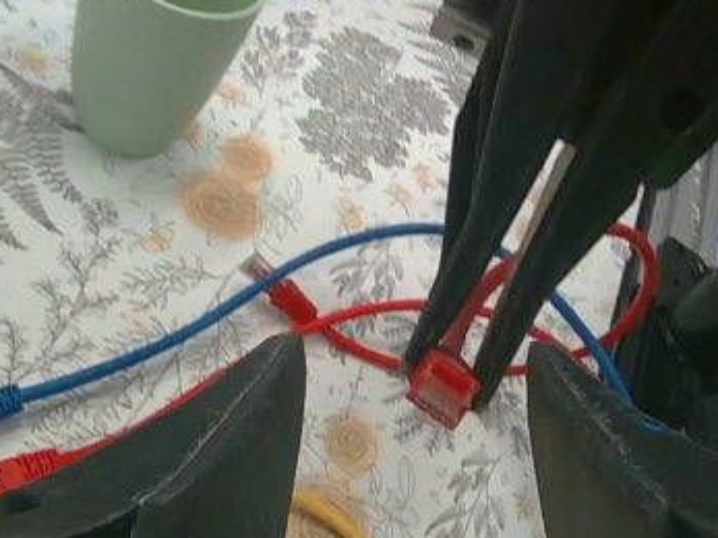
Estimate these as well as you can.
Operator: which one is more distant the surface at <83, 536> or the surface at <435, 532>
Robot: the surface at <435, 532>
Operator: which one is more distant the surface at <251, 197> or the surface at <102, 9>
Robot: the surface at <251, 197>
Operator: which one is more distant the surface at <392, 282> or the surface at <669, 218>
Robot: the surface at <669, 218>
